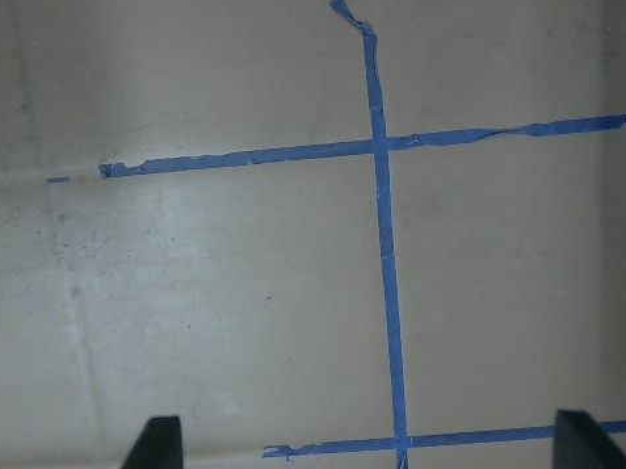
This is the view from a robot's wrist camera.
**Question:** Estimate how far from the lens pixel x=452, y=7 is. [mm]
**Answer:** About 415 mm.

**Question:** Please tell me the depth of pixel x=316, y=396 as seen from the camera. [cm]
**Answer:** Its depth is about 49.2 cm.

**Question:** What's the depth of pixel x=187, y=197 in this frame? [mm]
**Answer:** Maybe 457 mm.

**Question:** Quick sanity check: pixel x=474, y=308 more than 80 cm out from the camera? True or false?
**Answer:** False.

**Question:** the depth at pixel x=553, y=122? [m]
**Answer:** Estimated at 0.432 m.

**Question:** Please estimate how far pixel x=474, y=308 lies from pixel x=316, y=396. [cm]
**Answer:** I'd say 14.3 cm.

